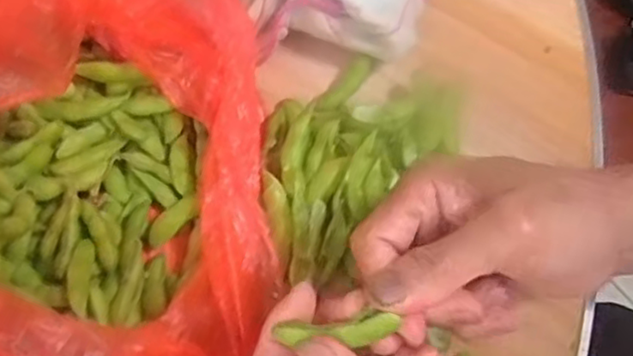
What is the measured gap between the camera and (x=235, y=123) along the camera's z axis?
14.98 inches

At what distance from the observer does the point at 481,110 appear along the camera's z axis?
42.8 centimetres

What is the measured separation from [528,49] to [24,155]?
1.059ft

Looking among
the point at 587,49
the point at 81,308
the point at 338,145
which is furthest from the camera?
the point at 587,49

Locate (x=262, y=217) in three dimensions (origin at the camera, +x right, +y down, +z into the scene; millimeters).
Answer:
(-29, 21, 371)

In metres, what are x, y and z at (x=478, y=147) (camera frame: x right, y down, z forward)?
(0.098, -0.020, 0.418)

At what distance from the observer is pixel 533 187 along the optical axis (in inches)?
11.47

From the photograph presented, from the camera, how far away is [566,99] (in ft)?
1.409

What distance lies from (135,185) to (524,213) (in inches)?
8.98

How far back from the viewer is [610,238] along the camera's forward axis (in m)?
0.292

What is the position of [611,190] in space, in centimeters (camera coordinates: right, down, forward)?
(12.6, 0.4, 30.0)

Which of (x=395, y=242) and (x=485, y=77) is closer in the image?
(x=395, y=242)

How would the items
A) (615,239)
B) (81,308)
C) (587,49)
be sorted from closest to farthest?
(615,239) < (81,308) < (587,49)

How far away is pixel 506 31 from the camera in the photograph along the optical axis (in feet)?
1.487

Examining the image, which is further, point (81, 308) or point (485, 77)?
point (485, 77)

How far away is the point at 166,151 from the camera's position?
407mm

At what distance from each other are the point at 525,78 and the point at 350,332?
0.233 meters

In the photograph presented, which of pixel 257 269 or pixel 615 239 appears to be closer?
pixel 615 239

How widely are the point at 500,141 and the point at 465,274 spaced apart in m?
0.161

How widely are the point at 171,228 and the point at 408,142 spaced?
5.79 inches

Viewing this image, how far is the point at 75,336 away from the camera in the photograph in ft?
1.003

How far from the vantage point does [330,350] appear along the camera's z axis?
281 millimetres

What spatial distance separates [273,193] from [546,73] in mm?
196
